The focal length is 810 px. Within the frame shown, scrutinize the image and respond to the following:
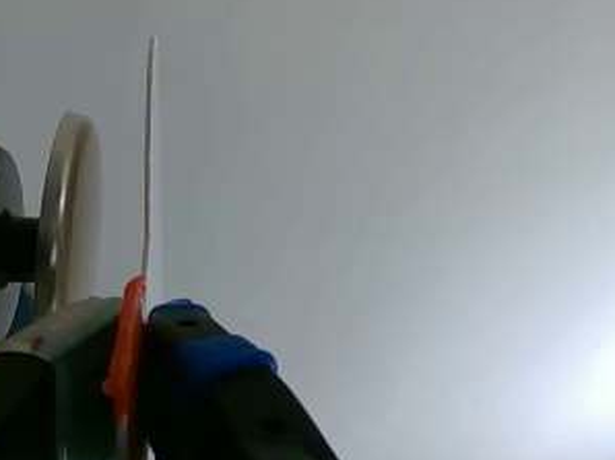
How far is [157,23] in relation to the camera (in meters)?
1.048

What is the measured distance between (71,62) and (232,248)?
0.458m

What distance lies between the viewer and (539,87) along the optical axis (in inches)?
47.11

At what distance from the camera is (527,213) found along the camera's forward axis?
4.573ft

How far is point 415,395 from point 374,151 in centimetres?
78.4

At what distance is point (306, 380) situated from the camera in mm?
1772

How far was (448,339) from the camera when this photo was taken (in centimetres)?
167.4

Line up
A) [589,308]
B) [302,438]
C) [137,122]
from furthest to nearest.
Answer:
[589,308]
[137,122]
[302,438]

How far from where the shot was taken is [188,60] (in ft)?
3.612

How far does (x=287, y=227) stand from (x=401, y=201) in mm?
192

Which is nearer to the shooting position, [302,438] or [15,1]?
[302,438]

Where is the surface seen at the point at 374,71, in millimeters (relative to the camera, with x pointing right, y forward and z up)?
(88, 1149, 215)

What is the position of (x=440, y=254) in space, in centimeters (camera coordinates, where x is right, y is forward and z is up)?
(23.0, 146.0, -4.6)

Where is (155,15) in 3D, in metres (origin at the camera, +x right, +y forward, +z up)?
(-0.194, 1.040, 0.271)

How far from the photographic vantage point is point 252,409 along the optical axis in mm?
94

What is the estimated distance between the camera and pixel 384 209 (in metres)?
1.363

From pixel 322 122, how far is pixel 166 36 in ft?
0.878

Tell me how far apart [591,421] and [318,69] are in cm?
127.7

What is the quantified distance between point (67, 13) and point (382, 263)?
27.90 inches

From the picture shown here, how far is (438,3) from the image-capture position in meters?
1.077

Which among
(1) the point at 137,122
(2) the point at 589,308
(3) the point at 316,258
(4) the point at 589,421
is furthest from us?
(4) the point at 589,421

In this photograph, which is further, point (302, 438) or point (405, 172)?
point (405, 172)

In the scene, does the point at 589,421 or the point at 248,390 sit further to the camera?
the point at 589,421
